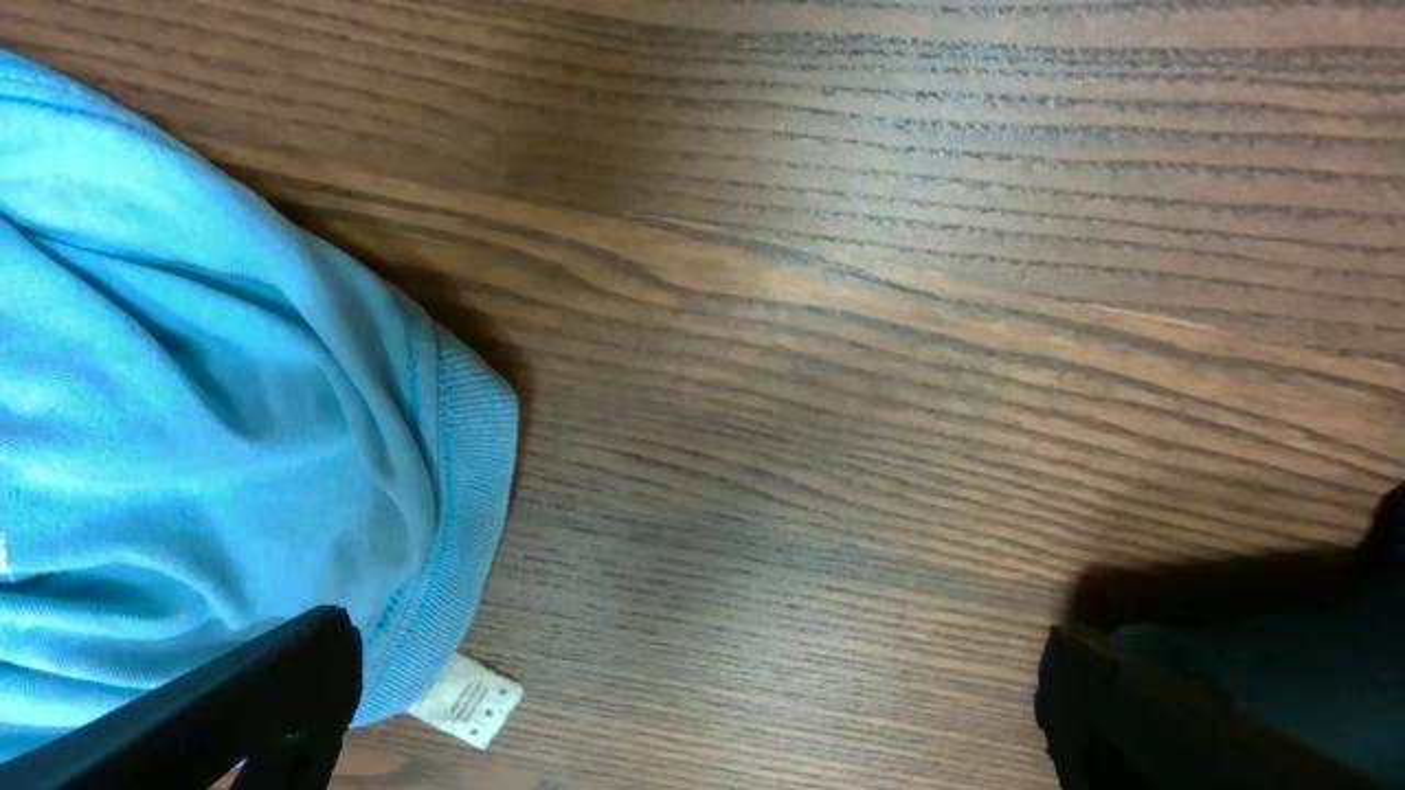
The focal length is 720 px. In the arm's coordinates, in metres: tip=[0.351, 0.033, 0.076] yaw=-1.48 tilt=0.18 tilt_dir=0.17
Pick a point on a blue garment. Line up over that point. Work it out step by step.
Blue garment: pixel (198, 396)
Going straight down, the gripper lands at: (705, 440)
Offset right in the picture ≈ -0.113 m
Offset up in the picture ≈ 0.015 m
Picture right, in the arm's axes = (cos(yaw), sin(yaw)) = (cos(-1.48), sin(-1.48)) = (0.091, -0.996)
Picture up, in the arm's axes = (-sin(yaw), cos(yaw)) = (0.996, 0.091)
Move = offset right * picture right + offset up * picture up = -0.113 * (0.091, -0.996) + 0.015 * (0.996, 0.091) = (0.005, 0.114) m
Target = tip + move = (0.351, 0.033) + (0.005, 0.114) = (0.356, 0.147) m
Length of the move = sqrt(0.005^2 + 0.114^2) = 0.114 m
Lined up before the move (within 0.02 m)? 0.114 >= 0.02, so no
